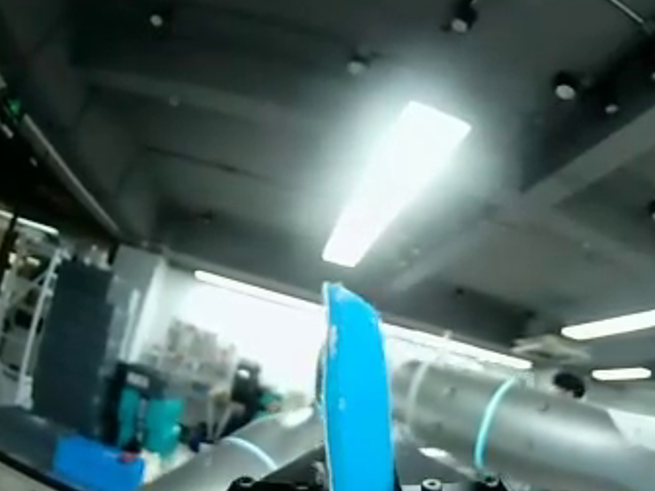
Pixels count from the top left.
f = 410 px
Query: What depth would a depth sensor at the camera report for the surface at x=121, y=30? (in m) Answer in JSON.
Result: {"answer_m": 2.45}
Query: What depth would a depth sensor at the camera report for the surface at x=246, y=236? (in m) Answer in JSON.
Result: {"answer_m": 5.21}
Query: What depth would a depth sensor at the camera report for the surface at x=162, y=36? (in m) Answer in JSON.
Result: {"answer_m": 2.48}
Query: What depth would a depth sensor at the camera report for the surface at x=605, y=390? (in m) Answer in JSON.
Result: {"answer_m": 4.70}
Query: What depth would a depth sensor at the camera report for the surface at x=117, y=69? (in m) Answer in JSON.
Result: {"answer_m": 2.82}
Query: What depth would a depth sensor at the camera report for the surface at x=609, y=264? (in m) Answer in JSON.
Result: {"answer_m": 3.03}
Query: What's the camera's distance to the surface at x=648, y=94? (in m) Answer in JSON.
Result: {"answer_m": 1.39}
